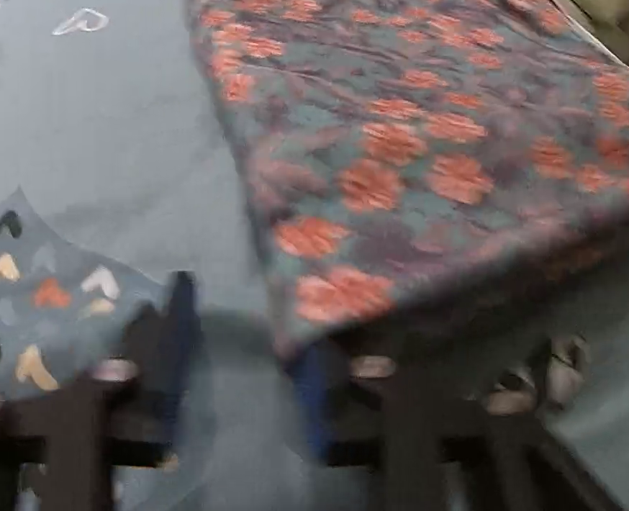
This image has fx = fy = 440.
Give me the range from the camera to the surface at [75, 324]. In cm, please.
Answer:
12.2 centimetres
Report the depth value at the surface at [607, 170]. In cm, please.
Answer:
14.9 centimetres
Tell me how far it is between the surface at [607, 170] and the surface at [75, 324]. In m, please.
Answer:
0.201 metres
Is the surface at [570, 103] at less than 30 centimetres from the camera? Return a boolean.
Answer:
True
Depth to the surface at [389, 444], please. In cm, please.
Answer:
7.0 centimetres
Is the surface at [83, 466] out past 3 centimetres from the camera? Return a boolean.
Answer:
True
